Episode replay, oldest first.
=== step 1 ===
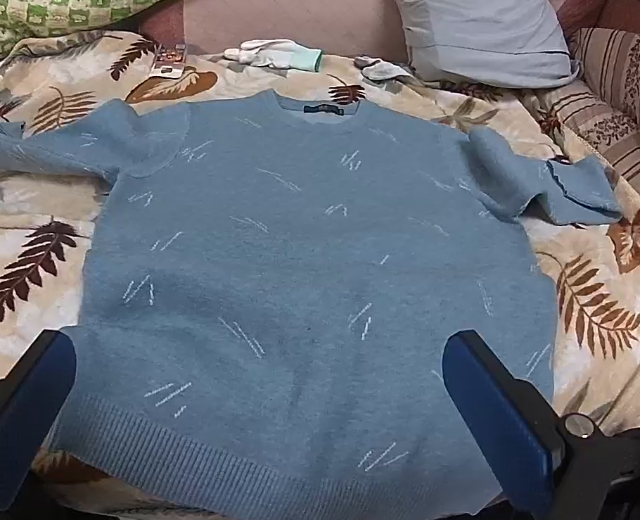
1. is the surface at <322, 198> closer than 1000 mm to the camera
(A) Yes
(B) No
A
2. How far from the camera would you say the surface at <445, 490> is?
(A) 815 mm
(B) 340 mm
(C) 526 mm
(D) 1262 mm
B
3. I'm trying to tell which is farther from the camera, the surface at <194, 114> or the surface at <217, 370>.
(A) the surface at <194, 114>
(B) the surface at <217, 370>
A
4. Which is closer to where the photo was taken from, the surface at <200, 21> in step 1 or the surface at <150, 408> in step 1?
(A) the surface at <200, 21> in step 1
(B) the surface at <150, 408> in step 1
B
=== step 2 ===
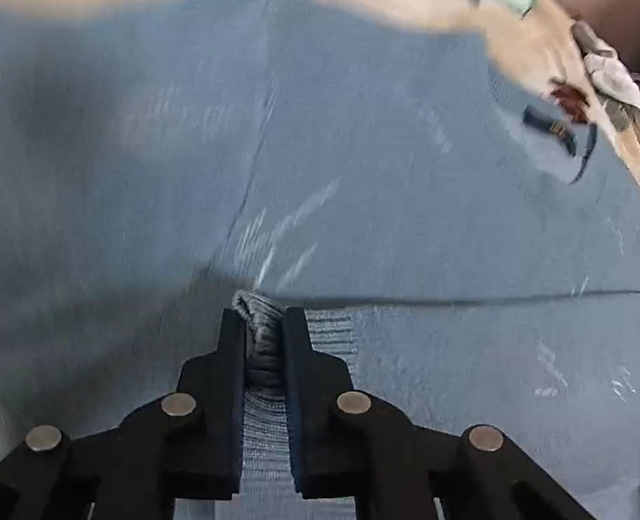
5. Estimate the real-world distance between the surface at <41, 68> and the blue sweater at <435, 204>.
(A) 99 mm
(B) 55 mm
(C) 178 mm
C
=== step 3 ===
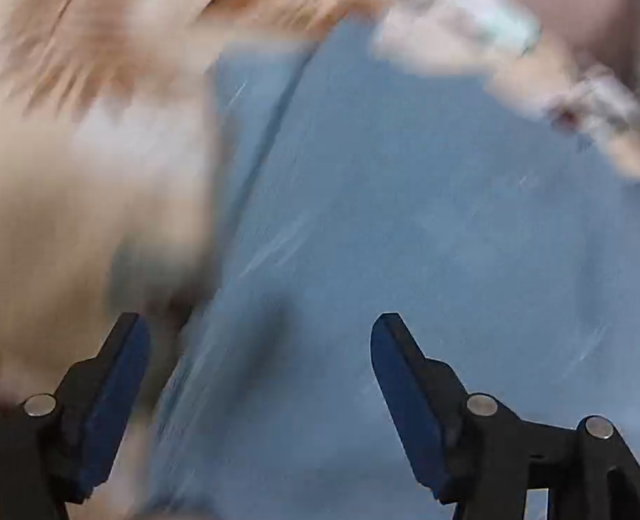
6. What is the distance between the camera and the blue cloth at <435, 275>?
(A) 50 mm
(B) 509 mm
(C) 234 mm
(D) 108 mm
C
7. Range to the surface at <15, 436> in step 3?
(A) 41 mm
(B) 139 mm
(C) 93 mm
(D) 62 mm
D
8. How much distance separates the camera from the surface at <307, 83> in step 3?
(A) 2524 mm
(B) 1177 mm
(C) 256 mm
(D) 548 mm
C
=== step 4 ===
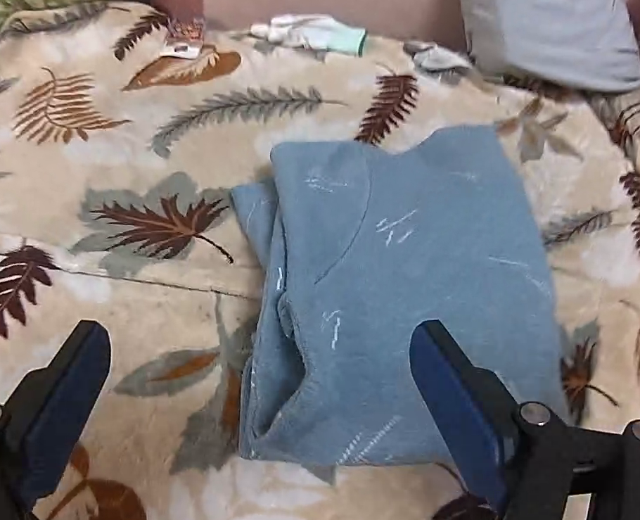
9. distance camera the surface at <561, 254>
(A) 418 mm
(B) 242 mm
A
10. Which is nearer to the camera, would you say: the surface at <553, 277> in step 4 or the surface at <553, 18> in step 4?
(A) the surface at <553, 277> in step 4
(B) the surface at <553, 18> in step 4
A
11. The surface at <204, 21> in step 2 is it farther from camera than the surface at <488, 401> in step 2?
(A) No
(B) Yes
A
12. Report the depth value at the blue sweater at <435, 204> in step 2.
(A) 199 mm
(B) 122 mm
A
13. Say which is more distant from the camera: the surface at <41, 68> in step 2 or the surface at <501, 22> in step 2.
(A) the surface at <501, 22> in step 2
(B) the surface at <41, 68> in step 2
A
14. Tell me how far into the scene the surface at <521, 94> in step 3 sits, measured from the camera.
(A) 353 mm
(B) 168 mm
A
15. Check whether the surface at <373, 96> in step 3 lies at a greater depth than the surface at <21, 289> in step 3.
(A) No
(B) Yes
B
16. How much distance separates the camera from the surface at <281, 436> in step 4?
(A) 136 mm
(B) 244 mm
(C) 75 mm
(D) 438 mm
B
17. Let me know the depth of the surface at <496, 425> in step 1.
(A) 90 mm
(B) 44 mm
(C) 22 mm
A
